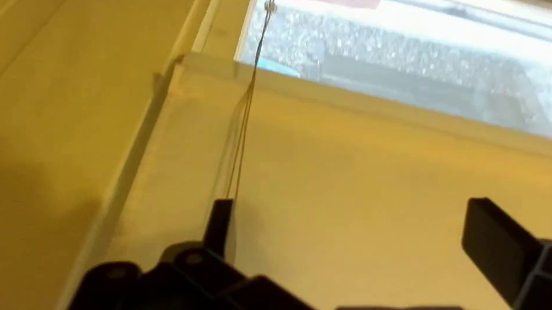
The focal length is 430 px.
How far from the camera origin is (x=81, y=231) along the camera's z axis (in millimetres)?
278

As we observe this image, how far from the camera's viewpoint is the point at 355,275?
27.1cm

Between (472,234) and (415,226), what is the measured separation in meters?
0.147

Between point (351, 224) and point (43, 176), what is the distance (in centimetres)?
21.5

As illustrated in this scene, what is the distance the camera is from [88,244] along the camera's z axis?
273 mm

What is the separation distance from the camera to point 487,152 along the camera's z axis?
0.334 meters

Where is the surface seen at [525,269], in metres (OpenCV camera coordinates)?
(0.072, 0.033, 0.124)

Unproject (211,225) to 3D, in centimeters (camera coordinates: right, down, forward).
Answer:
(-2.0, 2.2, 13.4)

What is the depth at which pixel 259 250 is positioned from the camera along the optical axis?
0.269m

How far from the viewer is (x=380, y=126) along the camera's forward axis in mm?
334

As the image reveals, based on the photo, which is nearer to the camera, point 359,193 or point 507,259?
point 507,259

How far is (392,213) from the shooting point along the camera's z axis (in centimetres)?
30.1

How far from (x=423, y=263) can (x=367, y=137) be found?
0.102 meters

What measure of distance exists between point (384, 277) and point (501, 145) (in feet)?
0.492

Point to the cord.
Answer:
(253,81)

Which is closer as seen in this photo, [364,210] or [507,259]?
[507,259]

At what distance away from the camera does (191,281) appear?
0.105 meters
